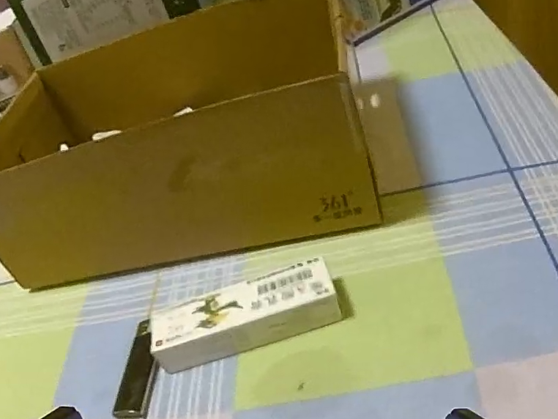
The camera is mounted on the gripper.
Comparing the white carton near x=258, y=311 with the cardboard box near x=266, y=162, which is smaller in real life?
Answer:
The white carton.
I need the image direction: is the white carton near x=258, y=311 up or down from the cardboard box near x=266, y=162 in this shot?
Answer:
Down.
